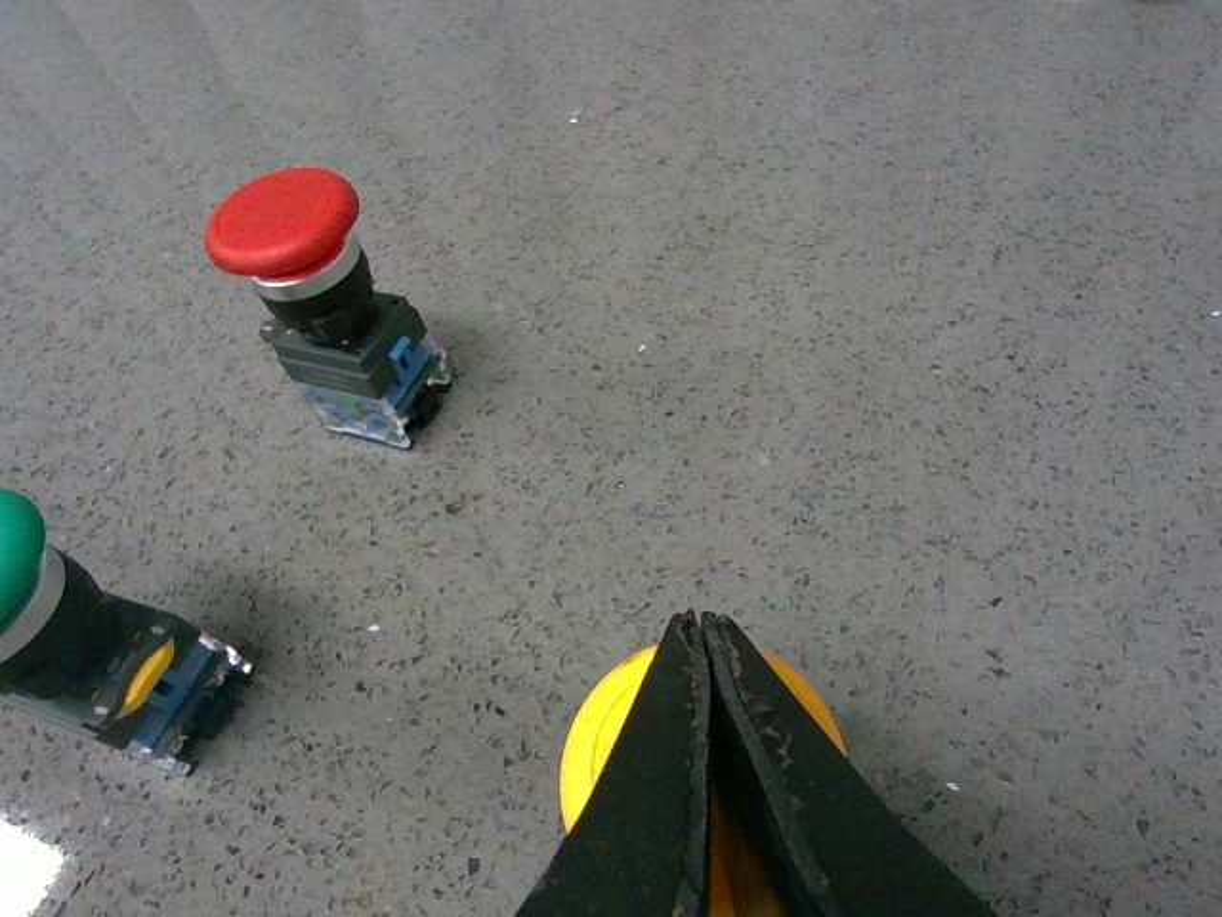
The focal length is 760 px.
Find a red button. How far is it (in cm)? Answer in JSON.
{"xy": [287, 224], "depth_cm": 18.4}
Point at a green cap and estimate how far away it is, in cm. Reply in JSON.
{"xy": [23, 530], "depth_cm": 14.0}
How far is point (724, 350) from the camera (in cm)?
24.8
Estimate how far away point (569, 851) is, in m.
0.062
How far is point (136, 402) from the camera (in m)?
0.266
